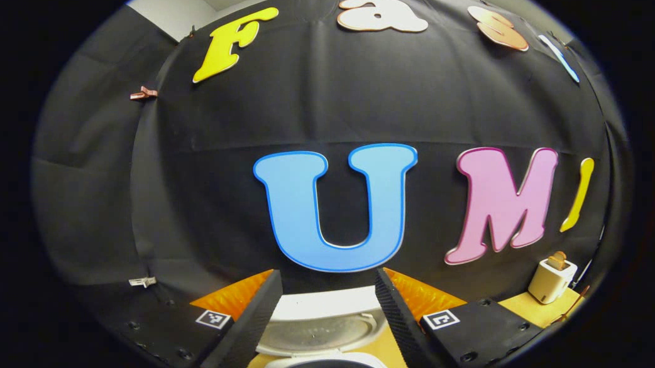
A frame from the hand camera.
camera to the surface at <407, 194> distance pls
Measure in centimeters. roughly 37.5 cm
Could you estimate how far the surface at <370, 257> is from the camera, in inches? roughly 15.8 in
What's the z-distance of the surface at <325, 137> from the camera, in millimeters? roughly 393 mm
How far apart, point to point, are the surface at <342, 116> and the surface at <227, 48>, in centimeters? roughly 47.1 cm
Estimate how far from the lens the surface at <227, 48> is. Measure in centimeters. roughly 42.8 cm
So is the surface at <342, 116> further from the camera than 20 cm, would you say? yep
